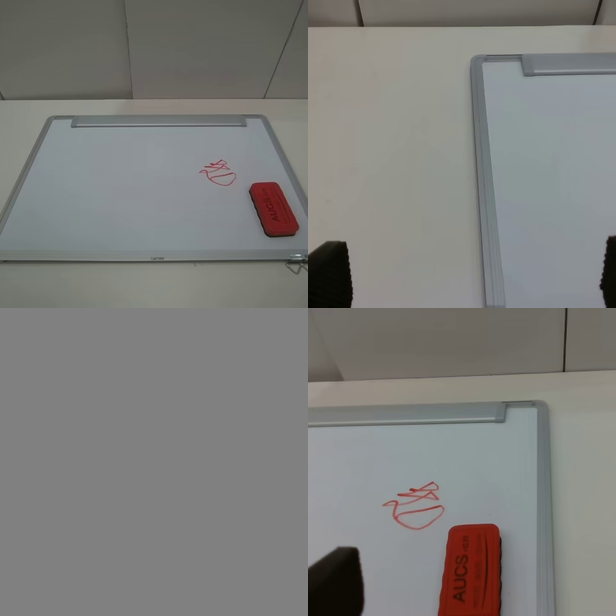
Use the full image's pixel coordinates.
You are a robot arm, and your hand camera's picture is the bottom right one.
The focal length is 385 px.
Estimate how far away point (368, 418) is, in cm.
61.8
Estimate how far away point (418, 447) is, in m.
0.564
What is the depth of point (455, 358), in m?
0.671
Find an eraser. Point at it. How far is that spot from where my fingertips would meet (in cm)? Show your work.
Where the fingertips would meet: pixel (511, 564), depth ≈ 12.0 cm
Eraser: pixel (468, 571), depth ≈ 38.7 cm
Forward = object depth − fingertip depth = 38.7 − 12.0 = 26.7 cm
Right of the fingertips ≈ -3.2 cm
Down from the fingertips ≈ 7.6 cm
Distance = √(forward² + right² + down²) = √(26.7² + (-3.2)² + 7.6²) = 27.9 cm
